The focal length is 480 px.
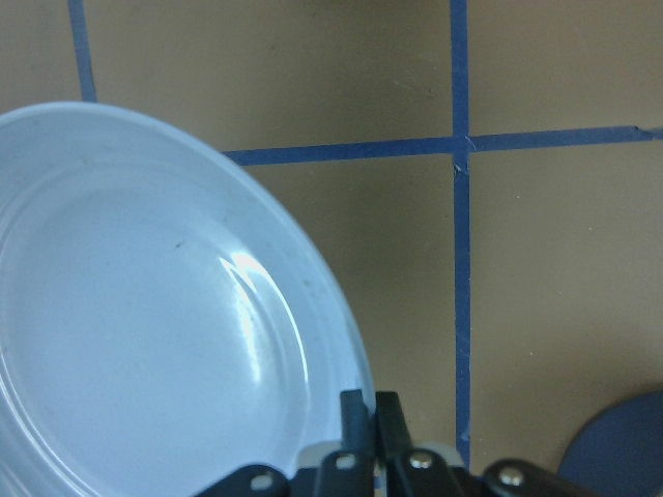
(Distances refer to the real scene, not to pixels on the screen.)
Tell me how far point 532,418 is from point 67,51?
0.394m

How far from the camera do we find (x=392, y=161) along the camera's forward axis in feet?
1.003

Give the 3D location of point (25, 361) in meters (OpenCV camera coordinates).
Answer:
(-0.120, 0.044, 0.186)

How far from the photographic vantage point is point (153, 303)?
0.178 metres

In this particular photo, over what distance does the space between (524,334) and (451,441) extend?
9.2 cm

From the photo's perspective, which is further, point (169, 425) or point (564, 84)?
point (564, 84)

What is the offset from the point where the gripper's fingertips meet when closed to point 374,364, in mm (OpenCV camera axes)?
(16, 23, 172)

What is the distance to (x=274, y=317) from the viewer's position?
176mm

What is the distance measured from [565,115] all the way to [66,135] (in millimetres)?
269

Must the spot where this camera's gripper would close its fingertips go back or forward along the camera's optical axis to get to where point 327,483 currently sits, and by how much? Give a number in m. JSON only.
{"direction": "back", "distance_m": 0.055}

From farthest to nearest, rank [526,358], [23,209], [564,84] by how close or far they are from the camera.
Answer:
[526,358] → [564,84] → [23,209]

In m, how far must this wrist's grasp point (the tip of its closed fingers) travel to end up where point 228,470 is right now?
0.068

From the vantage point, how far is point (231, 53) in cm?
30.1

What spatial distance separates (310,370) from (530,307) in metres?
0.197

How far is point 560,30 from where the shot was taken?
0.932ft

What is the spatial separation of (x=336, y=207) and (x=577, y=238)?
0.155 metres

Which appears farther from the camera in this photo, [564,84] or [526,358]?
[526,358]

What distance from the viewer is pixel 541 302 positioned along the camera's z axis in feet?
1.035

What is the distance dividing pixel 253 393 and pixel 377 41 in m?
0.220

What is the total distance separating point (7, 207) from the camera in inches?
6.63

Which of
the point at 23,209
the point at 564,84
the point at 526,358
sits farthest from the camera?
the point at 526,358

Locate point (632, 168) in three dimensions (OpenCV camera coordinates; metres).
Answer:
(0.184, -0.049, 0.295)

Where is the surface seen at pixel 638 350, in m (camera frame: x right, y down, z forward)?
(0.201, 0.067, 0.316)

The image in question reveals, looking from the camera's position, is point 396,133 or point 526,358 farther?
point 526,358

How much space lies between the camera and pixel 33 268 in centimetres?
17.7

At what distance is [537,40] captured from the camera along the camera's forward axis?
28.6cm

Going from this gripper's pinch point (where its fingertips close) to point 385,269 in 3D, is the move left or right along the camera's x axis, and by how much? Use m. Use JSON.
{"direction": "right", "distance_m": 0.023}
